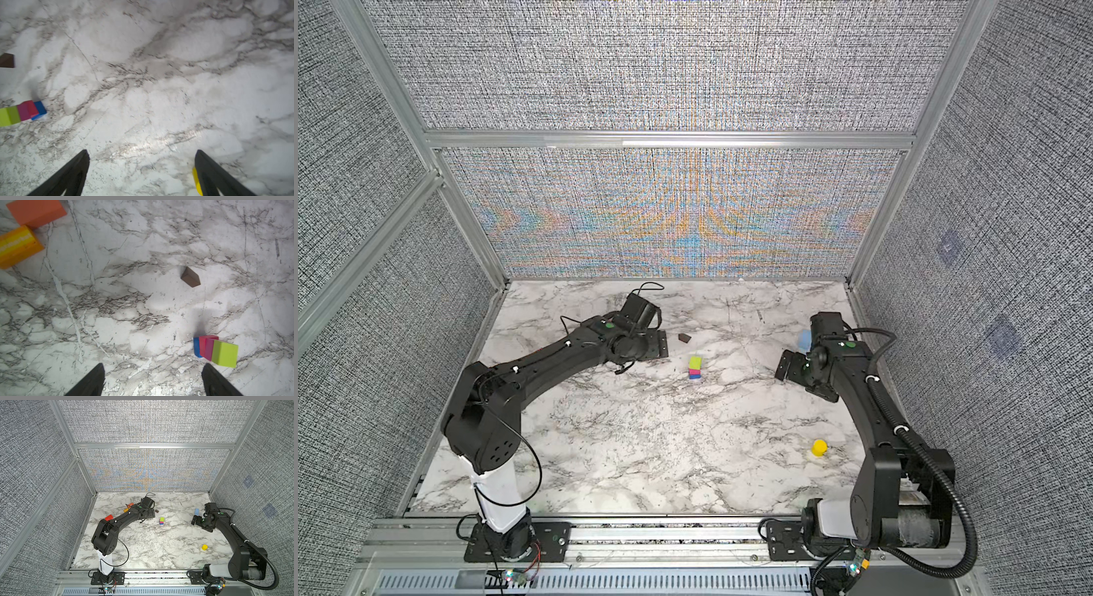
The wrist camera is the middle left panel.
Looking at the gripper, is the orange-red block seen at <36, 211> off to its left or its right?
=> That's left.
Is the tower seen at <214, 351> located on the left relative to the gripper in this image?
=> no
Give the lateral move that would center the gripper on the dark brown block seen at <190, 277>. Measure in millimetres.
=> Roughly 65 millimetres to the right.
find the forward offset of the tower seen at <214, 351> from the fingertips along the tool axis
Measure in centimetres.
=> That'd be 5.7 centimetres.
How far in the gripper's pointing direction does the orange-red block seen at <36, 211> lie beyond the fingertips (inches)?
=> Approximately 5.4 inches.
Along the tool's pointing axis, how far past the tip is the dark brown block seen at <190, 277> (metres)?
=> About 0.129 metres along the axis.
